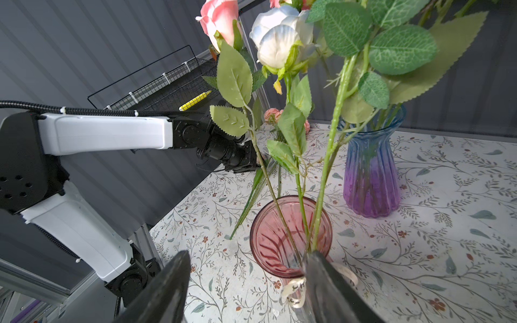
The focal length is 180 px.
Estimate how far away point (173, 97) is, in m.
0.660
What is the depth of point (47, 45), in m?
0.465
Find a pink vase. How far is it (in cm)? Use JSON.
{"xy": [271, 247], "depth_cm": 24.5}
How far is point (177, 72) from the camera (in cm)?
64.8
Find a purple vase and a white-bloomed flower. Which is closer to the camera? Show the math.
Purple vase: at (370, 191), depth ≈ 34.8 cm
White-bloomed flower: at (280, 27), depth ≈ 18.1 cm
Comparison: 18.1 < 34.8
Closer to the camera: white-bloomed flower
